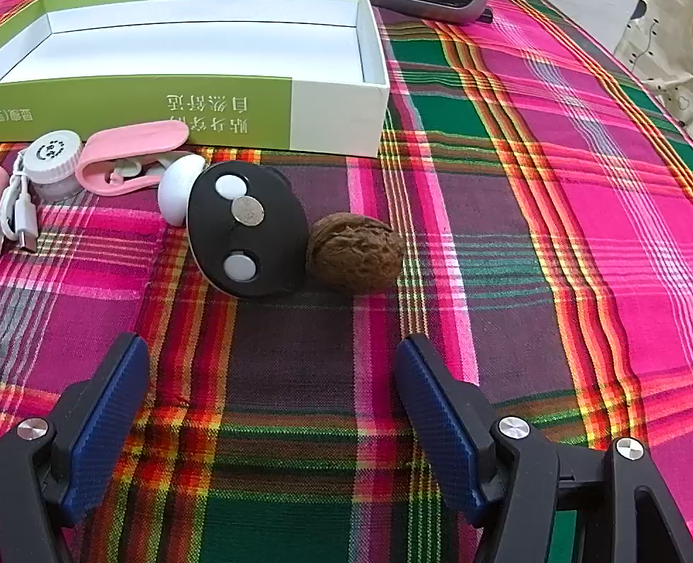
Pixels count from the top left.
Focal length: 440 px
- ok so the spot at pixel 35,407 and the spot at pixel 574,250, which one is further away from the camera in this shot
Answer in a sentence.
- Seen from the camera, of the spot at pixel 35,407 and the spot at pixel 574,250 the further one is the spot at pixel 574,250.
- ok so the spot at pixel 514,253 and the spot at pixel 130,504, which one is further away from the camera in this shot
Answer in a sentence.
- Seen from the camera, of the spot at pixel 514,253 and the spot at pixel 130,504 the further one is the spot at pixel 514,253.
- How far away from the viewer does the spot at pixel 184,360 sit? (Unit: centimetres) Answer in a sentence.
- The distance from the camera to the spot at pixel 184,360 is 11.8cm.
